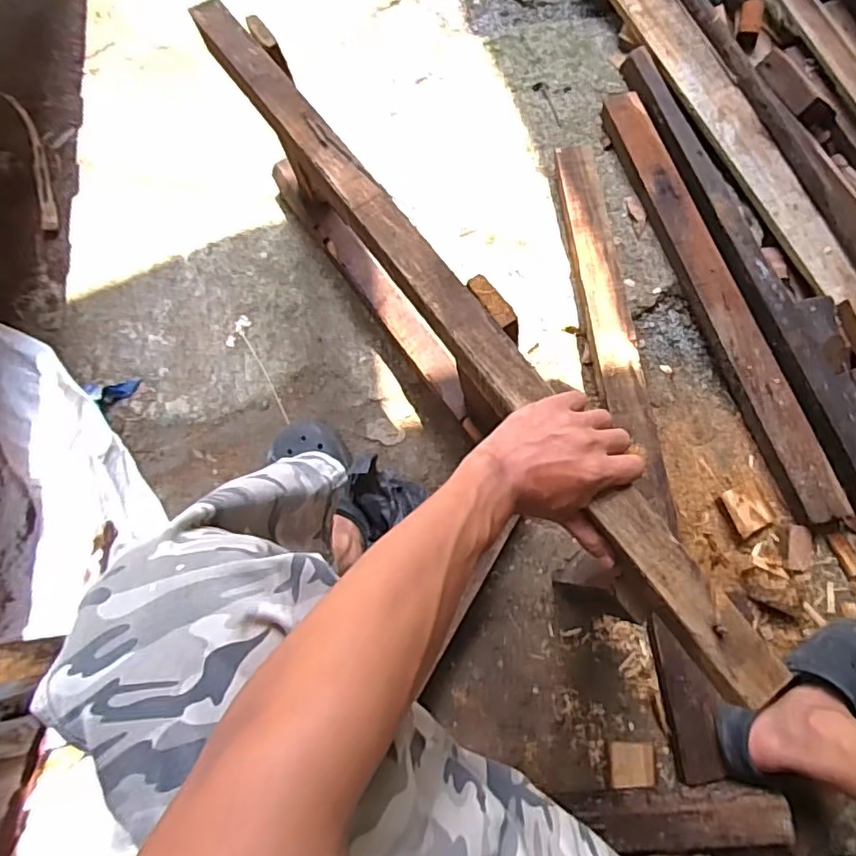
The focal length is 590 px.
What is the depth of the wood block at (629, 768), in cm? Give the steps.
Edge pixels: (630, 741), (630, 789)
True size ≈ 5.9 cm
Size in the image = 789 - 741 = 48 px
Distance = focal length · true size / size in the image = 590 · 5.9 / 48 = 72.5 cm
